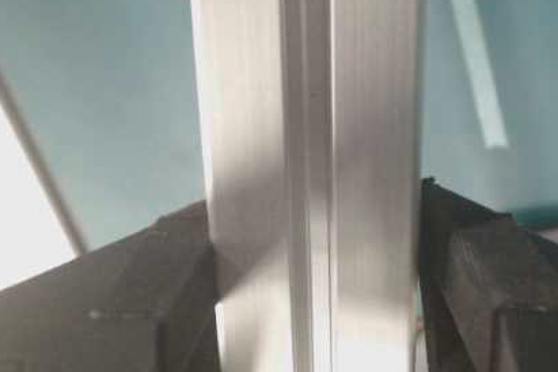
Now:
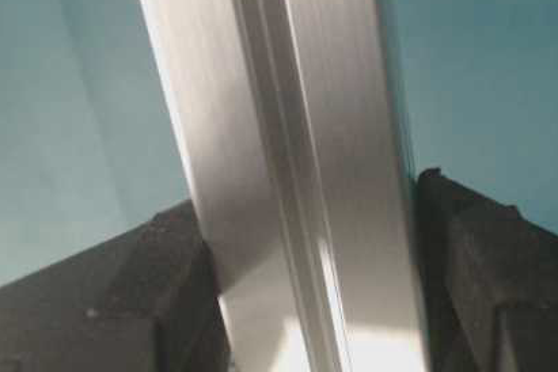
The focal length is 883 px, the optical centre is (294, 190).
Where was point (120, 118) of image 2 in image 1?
hidden
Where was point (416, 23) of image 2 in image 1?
out of view
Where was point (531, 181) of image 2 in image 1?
out of view
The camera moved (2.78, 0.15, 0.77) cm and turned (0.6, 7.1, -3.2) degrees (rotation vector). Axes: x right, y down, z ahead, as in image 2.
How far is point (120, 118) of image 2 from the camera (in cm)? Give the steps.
Match in image 1: hidden, so can't triangulate
Depth by eye ≈ 51.5 cm
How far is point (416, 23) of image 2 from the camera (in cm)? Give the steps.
Match in image 1: out of view, so can't triangulate
Depth by eye ≈ 48.1 cm
